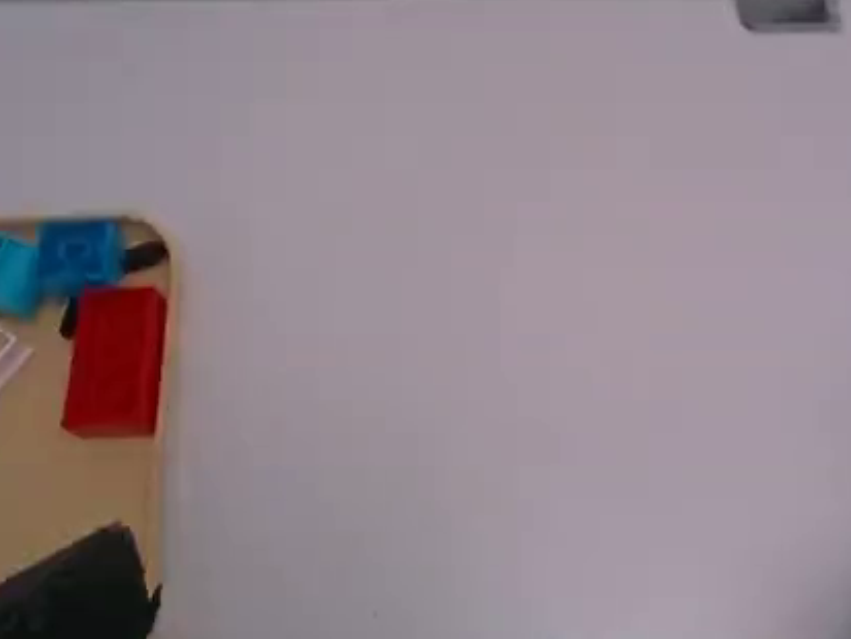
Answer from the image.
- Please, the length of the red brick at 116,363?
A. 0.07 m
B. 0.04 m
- A
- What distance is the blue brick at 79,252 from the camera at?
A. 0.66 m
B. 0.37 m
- B
